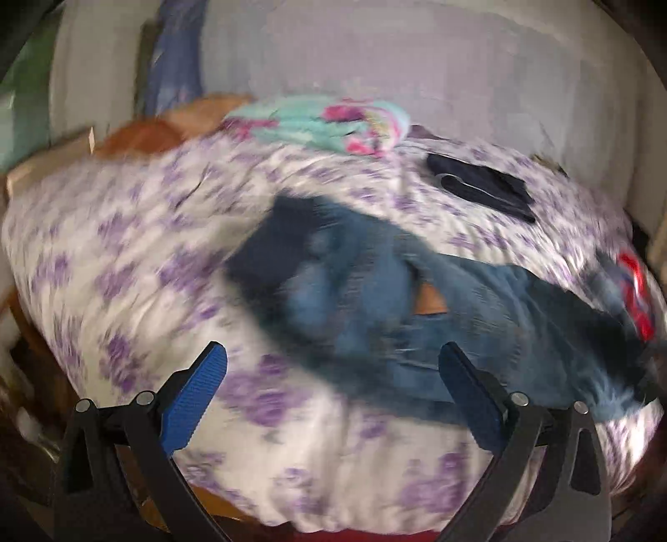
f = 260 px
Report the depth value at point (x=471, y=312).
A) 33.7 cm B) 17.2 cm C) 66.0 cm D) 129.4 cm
B
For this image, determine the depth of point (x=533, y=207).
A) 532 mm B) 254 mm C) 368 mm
A
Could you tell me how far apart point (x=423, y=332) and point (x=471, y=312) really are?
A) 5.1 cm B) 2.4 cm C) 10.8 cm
A
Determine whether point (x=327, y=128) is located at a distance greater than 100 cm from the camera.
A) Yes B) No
B
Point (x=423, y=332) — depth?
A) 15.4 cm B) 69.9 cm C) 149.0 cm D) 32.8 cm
A
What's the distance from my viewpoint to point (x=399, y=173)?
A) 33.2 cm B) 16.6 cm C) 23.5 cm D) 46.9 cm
D
